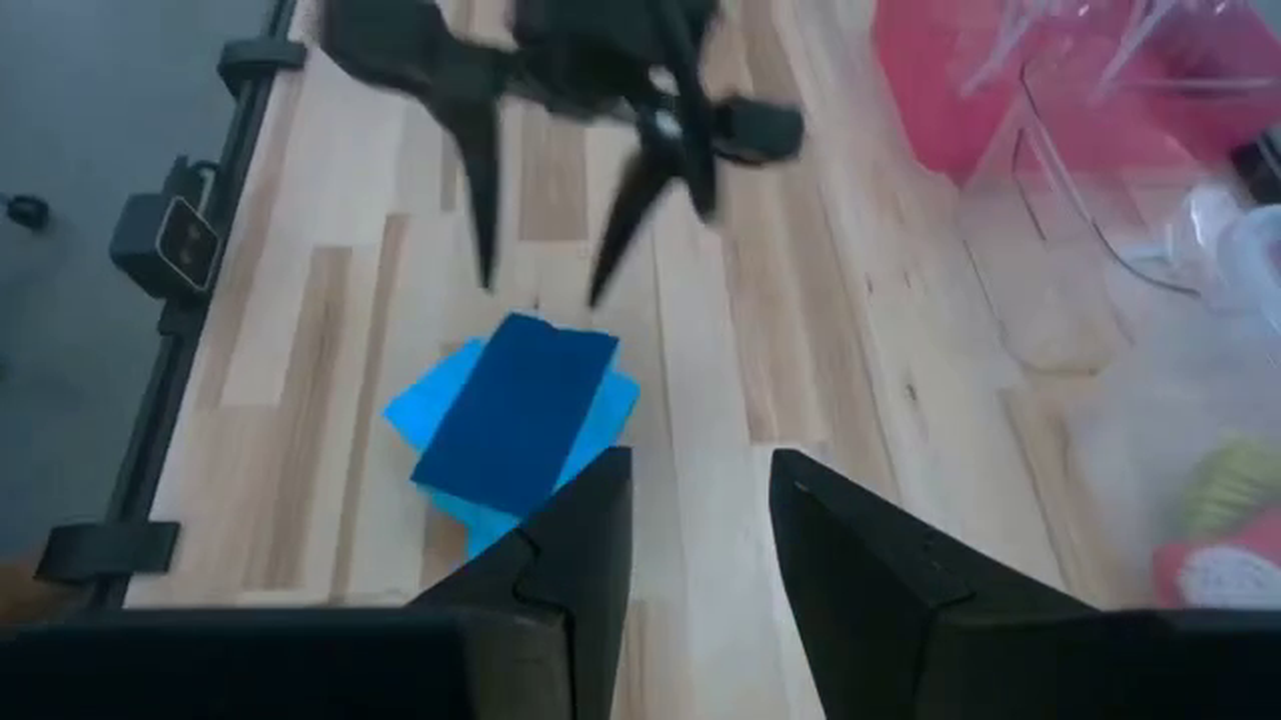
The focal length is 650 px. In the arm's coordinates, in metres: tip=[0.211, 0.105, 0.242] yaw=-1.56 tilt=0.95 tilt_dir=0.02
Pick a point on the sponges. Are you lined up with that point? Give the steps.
Sponges: pixel (517, 411)
Where the gripper would land, going straight down: (665, 681)
Error right in the picture ≈ -0.072 m
Error up in the picture ≈ 0.112 m
Picture right, in the arm's axes = (cos(yaw), sin(yaw)) = (cos(-1.56), sin(-1.56)) = (0.011, -1.000)
Picture up, in the arm's axes = (-sin(yaw), cos(yaw)) = (1.000, 0.011)
Move = error right × picture right + error up × picture up = -0.072 × (0.011, -1.000) + 0.112 × (1.000, 0.011) = (0.111, 0.073) m
Goal = tip + move = (0.211, 0.105) + (0.111, 0.073) = (0.322, 0.178) m
Distance to move = √(0.111² + 0.073²) = 0.133 m
Lined up (within 0.02 m)? 0.133 ≥ 0.02, so no
